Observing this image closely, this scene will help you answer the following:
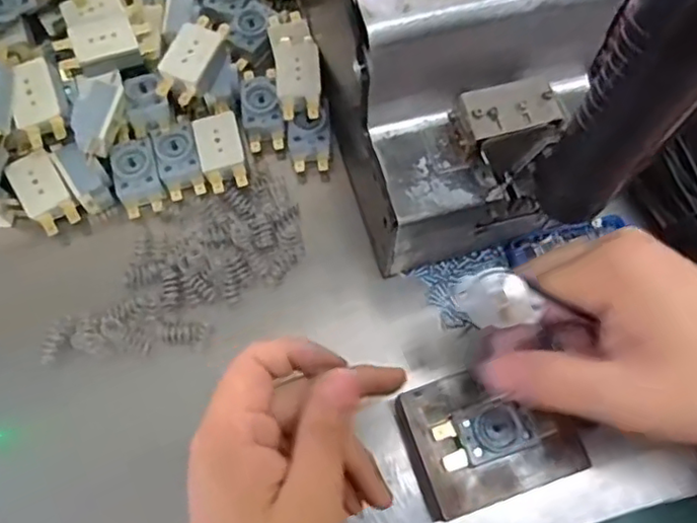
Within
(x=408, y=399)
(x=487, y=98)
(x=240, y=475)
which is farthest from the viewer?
(x=408, y=399)

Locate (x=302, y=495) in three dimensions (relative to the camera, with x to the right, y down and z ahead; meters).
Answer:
(-0.019, 0.095, 0.257)

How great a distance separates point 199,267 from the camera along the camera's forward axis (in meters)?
0.374

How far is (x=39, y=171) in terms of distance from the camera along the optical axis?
38.0 centimetres

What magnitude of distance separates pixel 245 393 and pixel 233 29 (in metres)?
0.261

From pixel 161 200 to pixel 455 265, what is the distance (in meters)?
0.183

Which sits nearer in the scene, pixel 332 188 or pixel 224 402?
pixel 224 402

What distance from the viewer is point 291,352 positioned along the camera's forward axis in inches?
10.97

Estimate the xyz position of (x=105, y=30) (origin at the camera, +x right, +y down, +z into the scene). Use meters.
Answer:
(-0.151, -0.144, 0.392)

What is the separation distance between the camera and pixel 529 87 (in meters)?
0.297

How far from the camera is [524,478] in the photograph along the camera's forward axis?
12.18 inches

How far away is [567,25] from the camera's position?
0.289 meters

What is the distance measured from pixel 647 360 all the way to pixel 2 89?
35.6cm

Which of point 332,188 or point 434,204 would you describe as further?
point 332,188

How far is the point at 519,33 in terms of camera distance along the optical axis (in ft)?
0.965

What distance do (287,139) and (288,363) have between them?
0.168 metres

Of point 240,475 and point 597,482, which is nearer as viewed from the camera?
point 240,475

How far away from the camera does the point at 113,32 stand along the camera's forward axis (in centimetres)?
39.3

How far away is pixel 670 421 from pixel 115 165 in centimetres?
32.3

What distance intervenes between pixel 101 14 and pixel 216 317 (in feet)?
0.677

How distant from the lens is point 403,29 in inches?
10.39

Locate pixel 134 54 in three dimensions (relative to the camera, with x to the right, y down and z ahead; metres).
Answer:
(-0.135, -0.131, 0.396)

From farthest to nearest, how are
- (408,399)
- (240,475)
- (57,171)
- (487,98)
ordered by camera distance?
(57,171), (408,399), (487,98), (240,475)
